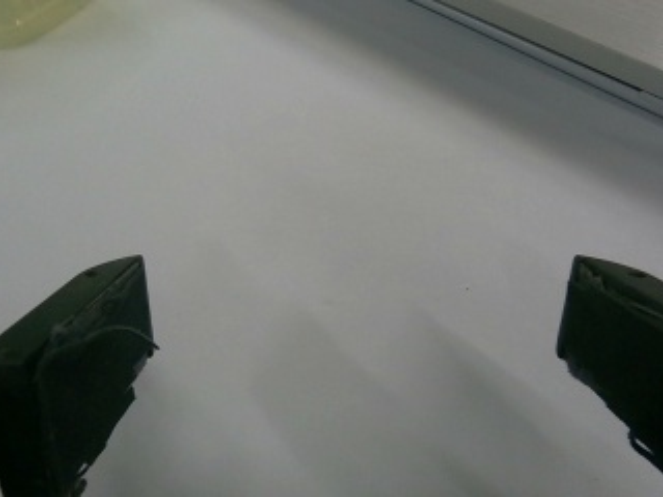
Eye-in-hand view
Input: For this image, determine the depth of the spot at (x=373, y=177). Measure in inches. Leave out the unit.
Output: 6.2
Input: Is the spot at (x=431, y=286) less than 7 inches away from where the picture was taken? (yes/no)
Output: yes
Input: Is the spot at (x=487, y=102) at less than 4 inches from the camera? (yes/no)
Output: no
